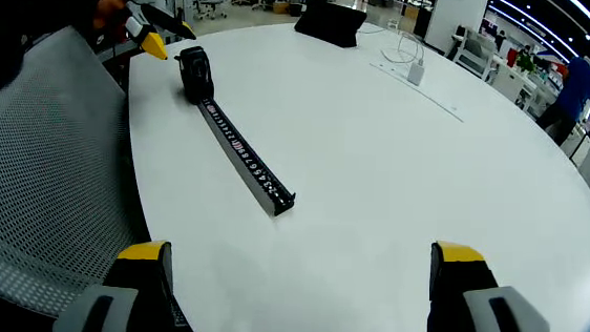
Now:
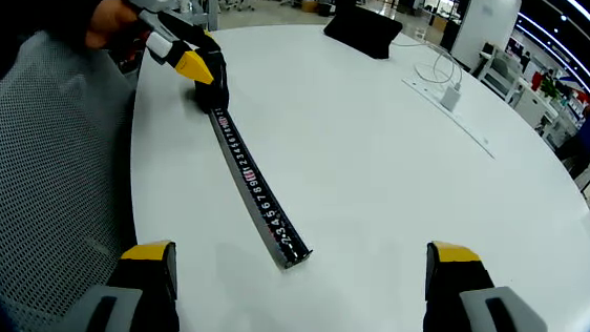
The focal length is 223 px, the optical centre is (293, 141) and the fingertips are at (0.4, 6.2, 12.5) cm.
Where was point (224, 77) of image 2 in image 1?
[208, 71]
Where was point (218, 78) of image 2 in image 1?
[204, 73]
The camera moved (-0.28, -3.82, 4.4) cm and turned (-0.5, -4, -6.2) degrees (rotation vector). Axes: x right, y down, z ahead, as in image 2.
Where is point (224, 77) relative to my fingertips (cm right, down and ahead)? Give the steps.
Match in image 1: (208, 71)
Lens distortion: too large to triangulate
Depth ≈ 30.2 cm
Right of the camera ≈ -10.1 cm
Down from the camera ≈ -9.2 cm
From the fingertips = (right, down, depth) - fingertips = (-10.1, -9.2, 30.2) - (0.4, 6.2, 12.5) = (-10.5, -15.4, 17.7) cm
If I closed now, would that point be between the fingertips? no
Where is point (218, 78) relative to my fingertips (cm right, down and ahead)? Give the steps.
Match in image 1: (204, 73)
Lens distortion: too large to triangulate
Depth ≈ 29.4 cm
Right of the camera ≈ -10.6 cm
Down from the camera ≈ -8.9 cm
From the fingertips = (right, down, depth) - fingertips = (-10.6, -8.9, 29.4) - (0.4, 6.2, 12.5) = (-11.0, -15.1, 16.9) cm
If I closed now, would that point be between the fingertips? no
